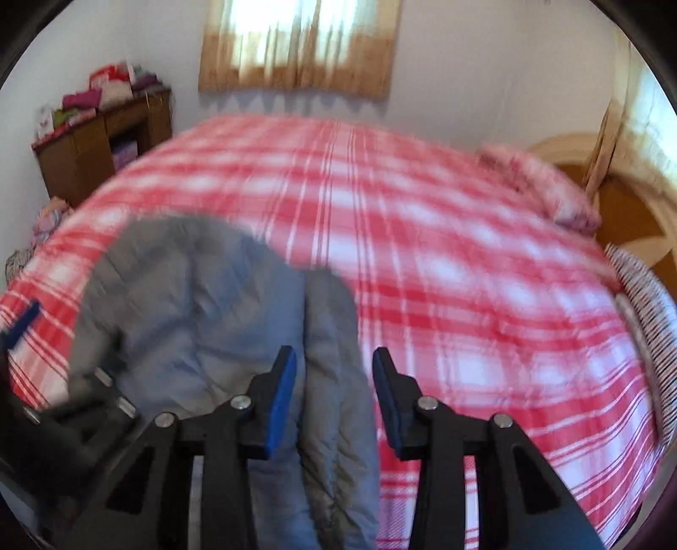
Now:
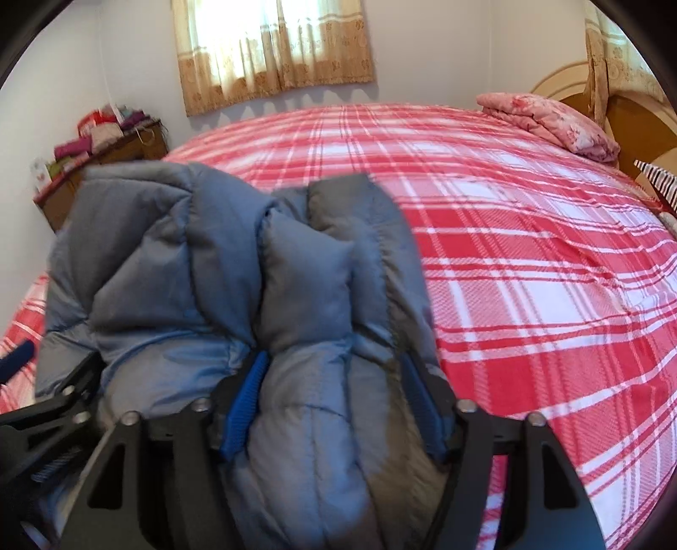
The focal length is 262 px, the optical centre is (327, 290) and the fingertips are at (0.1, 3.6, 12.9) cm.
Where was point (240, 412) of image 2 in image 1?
[280, 408]
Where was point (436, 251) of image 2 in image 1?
[403, 320]
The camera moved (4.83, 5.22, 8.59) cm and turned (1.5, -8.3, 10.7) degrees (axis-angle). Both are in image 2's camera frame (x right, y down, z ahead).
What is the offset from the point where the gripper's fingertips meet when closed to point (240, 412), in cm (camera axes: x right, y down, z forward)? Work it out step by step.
Match in image 1: (280, 408)
Lens distortion: too large to triangulate
Estimated depth ≈ 8.1 cm
Right of the camera ≈ -3.0 cm
Down from the camera ≈ 4.3 cm
From the fingertips = (right, down, depth) − fingertips = (-3.0, 4.3, 8.1) − (0.1, 3.6, 12.9) = (-3.1, 0.7, -4.8) cm
If I closed now, would that point be between the fingertips? maybe
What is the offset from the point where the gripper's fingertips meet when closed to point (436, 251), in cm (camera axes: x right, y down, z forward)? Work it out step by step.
Match in image 1: (403, 320)
Lens distortion: small
Corrected for the turn = (403, 320) rotated by (-1.5, 8.3, -10.7) degrees = (452, 310)
Disparity in y = 310 − 251 = 59 px
Pixels from centre = 310 − 290 = 20 px
Depth = (focal length × move down − pixels from centre × move ahead) / disparity = (262 × 5.22 − 20 × 8.59) / 59 = (1367.64 − 171.8) / 59 = 1195.84 / 59 = 20.3 cm
Right of the camera ≈ 9.0 cm
Down from the camera ≈ -3.2 cm
From the fingertips = (right, down, depth) − fingertips = (9.0, -3.2, 20.3) − (0.1, 3.6, 12.9) = (8.9, -6.8, 7.4) cm
If I closed now, would that point be between the fingertips? no
